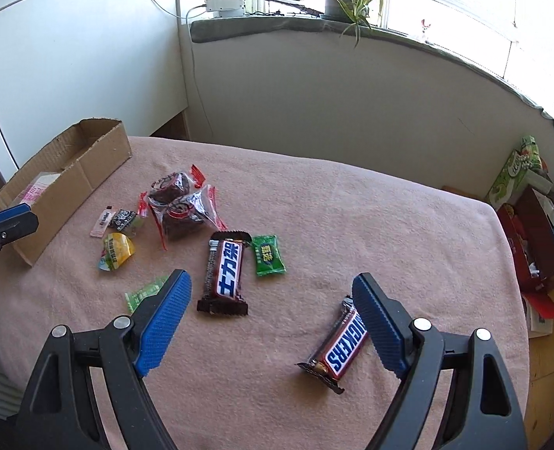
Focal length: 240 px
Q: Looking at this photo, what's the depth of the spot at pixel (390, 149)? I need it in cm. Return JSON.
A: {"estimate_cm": 65.5}
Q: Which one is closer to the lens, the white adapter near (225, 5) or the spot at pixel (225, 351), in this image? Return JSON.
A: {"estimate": "spot at pixel (225, 351)"}
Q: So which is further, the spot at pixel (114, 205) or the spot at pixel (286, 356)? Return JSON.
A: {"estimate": "spot at pixel (114, 205)"}
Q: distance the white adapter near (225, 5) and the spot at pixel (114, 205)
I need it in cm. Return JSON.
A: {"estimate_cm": 70.6}
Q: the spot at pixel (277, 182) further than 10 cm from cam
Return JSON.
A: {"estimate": true}
